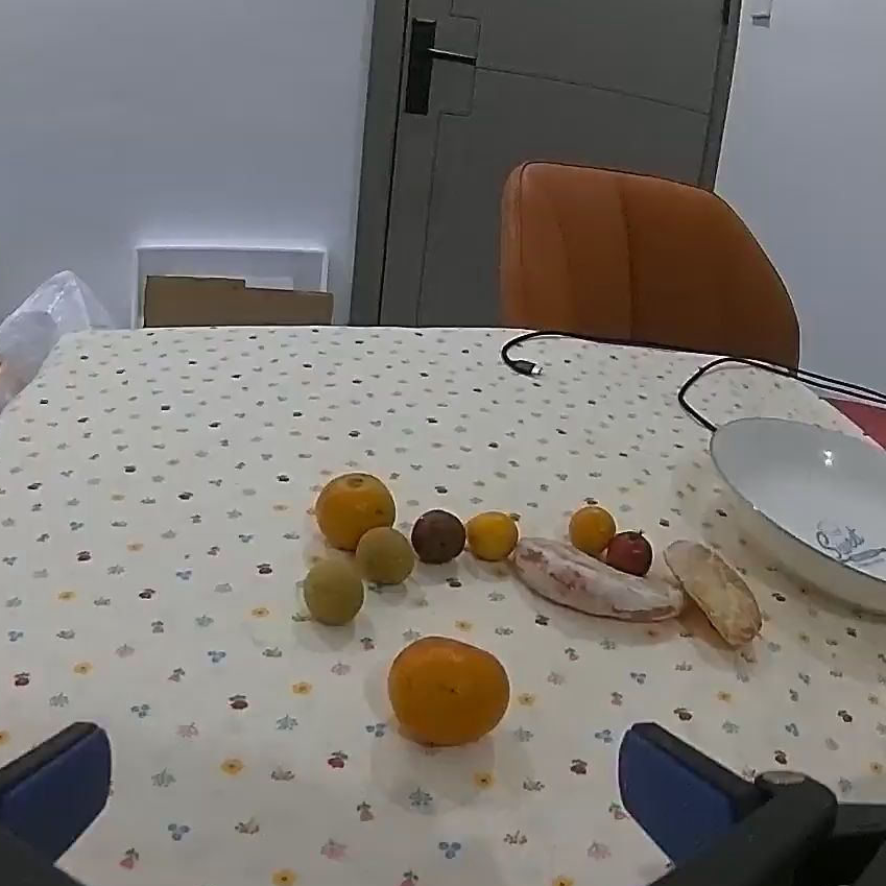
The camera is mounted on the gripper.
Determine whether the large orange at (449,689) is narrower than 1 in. No.
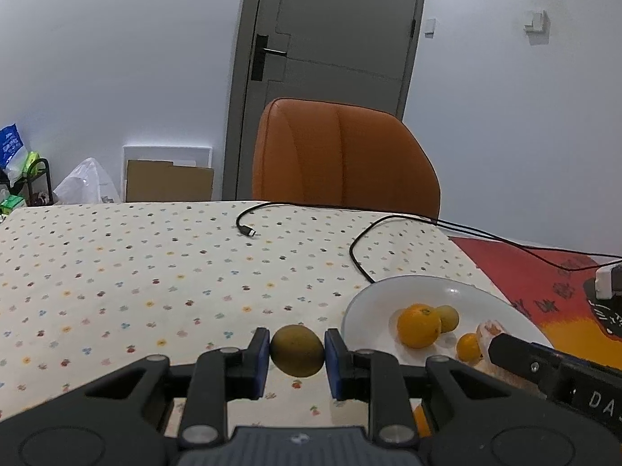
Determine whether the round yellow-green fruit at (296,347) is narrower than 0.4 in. No.
